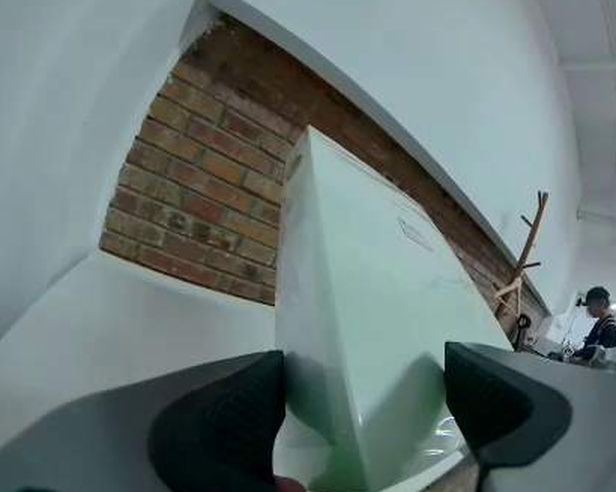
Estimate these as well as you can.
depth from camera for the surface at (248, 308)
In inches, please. It's roughly 25.8 in from the lens.
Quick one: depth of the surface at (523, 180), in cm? Roughly 87.3 cm from the viewpoint.
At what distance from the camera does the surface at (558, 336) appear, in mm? It's 2727 mm away.
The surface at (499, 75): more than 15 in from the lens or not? yes
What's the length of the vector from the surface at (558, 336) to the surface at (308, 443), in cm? About 591.4 cm, straight-line.
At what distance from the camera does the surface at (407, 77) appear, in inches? The camera is 19.8 in from the surface at (407, 77).
